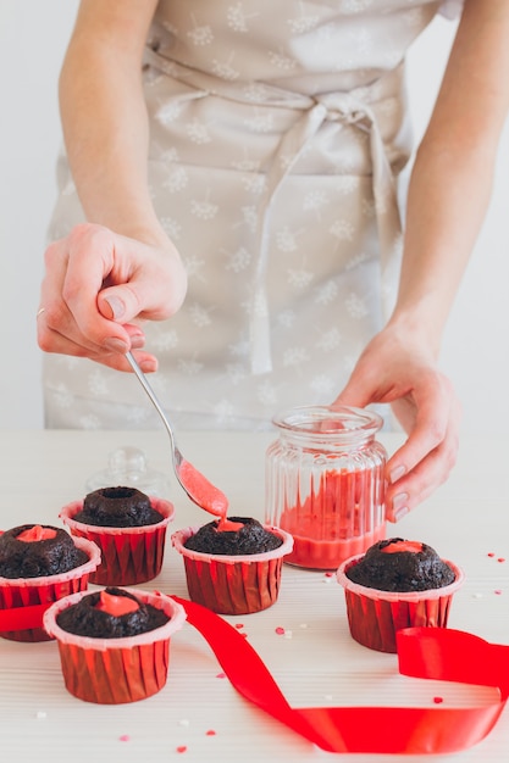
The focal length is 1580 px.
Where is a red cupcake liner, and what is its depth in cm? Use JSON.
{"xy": [116, 656], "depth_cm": 77.8}
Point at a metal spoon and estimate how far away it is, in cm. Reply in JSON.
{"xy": [180, 462], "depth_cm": 96.3}
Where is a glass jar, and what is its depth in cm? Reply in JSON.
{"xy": [326, 483], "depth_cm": 95.3}
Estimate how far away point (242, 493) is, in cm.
106.5
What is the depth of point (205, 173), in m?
1.226
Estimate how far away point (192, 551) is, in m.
0.884
